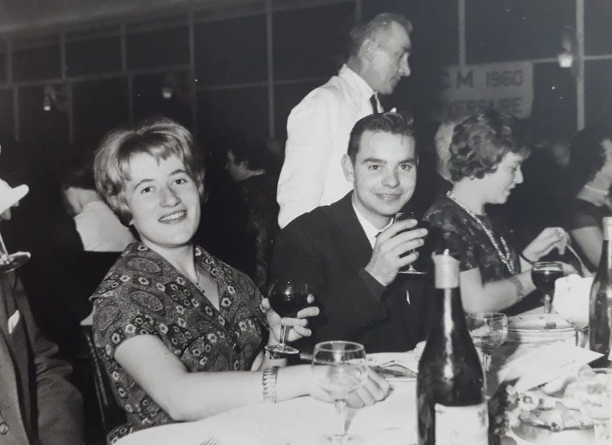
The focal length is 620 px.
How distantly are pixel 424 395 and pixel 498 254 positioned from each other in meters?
1.07

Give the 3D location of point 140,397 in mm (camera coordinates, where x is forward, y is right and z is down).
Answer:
(1362, -364, 386)

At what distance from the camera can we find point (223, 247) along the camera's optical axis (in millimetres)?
2066

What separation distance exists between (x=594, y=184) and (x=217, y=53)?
117cm

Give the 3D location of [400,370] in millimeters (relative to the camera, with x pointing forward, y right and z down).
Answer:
(1267, 193, 303)

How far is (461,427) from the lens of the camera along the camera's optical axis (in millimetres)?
834

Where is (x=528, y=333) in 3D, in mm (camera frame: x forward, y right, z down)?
(1507, 540, 271)

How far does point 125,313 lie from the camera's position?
131 cm

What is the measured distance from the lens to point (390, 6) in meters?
1.79

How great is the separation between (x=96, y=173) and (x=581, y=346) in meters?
1.25

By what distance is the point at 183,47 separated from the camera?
190cm

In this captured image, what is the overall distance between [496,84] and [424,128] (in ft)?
0.76

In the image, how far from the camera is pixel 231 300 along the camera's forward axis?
1595 mm

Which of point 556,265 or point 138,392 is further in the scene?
point 556,265

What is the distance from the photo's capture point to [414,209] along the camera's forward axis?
1.84m

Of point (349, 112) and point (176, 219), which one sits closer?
point (176, 219)

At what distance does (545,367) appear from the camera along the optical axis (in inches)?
48.6

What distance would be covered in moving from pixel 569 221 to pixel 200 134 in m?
1.17

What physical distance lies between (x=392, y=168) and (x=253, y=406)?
888mm

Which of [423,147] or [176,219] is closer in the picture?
[176,219]

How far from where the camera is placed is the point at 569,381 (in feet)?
3.95
